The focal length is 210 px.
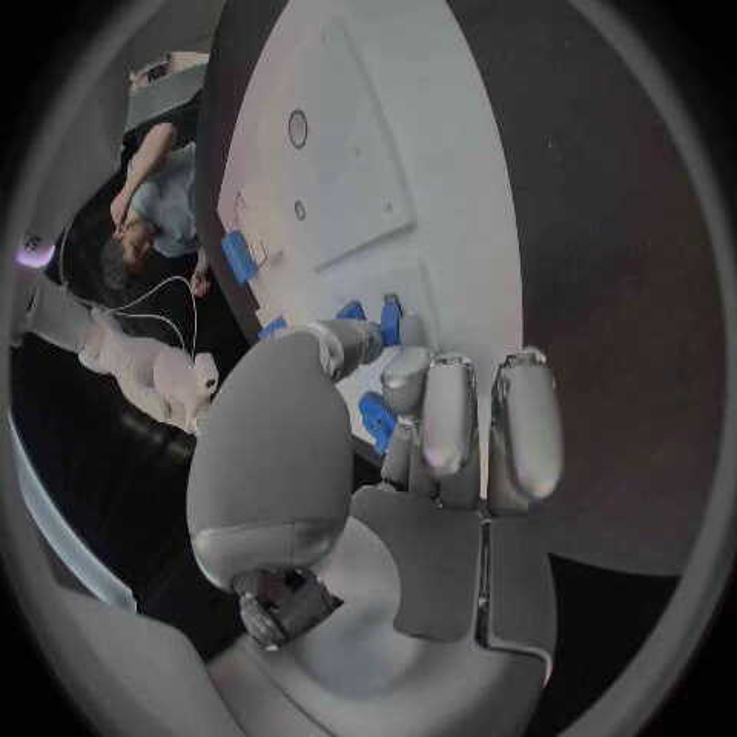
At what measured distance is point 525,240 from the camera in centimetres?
7.6

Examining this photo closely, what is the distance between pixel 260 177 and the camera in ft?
0.504

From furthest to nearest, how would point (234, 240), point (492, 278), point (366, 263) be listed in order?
point (234, 240)
point (366, 263)
point (492, 278)

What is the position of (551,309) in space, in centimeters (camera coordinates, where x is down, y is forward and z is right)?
(-2.5, 8.4, 9.5)

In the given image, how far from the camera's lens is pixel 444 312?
123 mm

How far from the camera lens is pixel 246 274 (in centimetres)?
24.9

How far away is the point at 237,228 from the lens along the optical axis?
9.56 inches

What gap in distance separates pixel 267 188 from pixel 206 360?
30.6 centimetres

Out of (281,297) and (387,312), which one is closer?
(387,312)

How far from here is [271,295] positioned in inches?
10.85

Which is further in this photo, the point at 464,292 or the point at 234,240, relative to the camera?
the point at 234,240

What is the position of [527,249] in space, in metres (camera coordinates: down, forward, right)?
(-0.047, 0.078, 0.076)

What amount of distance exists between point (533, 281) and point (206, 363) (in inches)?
18.39

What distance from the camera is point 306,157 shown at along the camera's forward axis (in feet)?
0.370

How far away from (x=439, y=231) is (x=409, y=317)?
44 mm

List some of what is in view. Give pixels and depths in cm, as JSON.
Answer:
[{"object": "small blue block", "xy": [392, 321], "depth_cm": 12.3}]

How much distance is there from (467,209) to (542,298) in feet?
0.176

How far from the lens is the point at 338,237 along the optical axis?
0.441 ft
